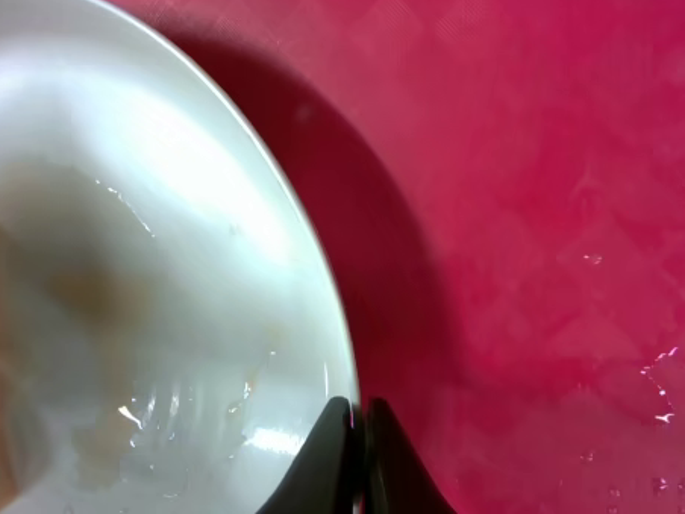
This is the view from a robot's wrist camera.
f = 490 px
- the white plate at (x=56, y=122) left or right of hand: left
- Vertical direction from the gripper's centerline to the white plate in wrist view: up
- depth to the white plate: 0.122 m
